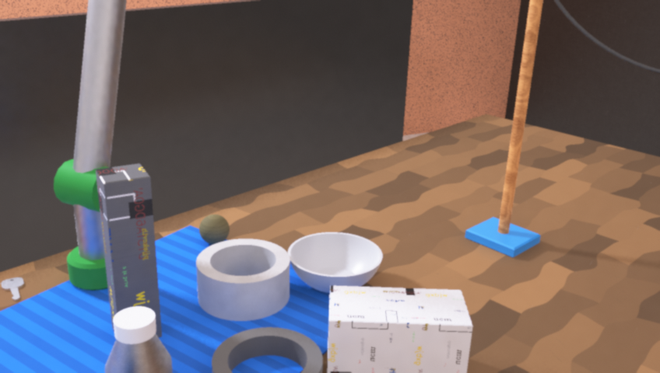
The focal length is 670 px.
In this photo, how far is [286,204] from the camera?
3.447 feet

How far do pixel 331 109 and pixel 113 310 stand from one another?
3.086ft

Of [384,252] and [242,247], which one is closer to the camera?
[242,247]

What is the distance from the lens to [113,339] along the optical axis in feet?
2.31

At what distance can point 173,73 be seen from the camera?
1219 mm

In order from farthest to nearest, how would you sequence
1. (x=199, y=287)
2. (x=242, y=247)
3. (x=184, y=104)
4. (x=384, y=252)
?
(x=184, y=104) > (x=384, y=252) > (x=242, y=247) > (x=199, y=287)

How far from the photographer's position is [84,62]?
0.74 m

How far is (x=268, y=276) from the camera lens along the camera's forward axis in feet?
2.43

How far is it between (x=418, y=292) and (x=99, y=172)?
332 mm

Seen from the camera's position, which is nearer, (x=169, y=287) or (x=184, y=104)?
(x=169, y=287)

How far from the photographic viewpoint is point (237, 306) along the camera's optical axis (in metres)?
0.74

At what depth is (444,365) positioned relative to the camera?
24.98 inches

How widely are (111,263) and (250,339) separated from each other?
0.16 meters

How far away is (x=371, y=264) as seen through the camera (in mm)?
830

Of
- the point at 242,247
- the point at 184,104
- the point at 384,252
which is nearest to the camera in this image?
the point at 242,247

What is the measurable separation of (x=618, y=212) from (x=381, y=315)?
1.981ft

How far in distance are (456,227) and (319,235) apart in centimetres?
24.1

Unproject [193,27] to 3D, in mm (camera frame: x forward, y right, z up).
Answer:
(1221, -248, 289)

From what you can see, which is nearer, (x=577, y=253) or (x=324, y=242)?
(x=324, y=242)

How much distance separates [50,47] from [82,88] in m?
0.35

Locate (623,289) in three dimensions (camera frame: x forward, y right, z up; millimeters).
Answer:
(841, 367, -129)

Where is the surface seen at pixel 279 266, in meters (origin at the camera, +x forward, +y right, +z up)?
(0.762, -0.058, -0.091)

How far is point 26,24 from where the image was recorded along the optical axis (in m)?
1.01
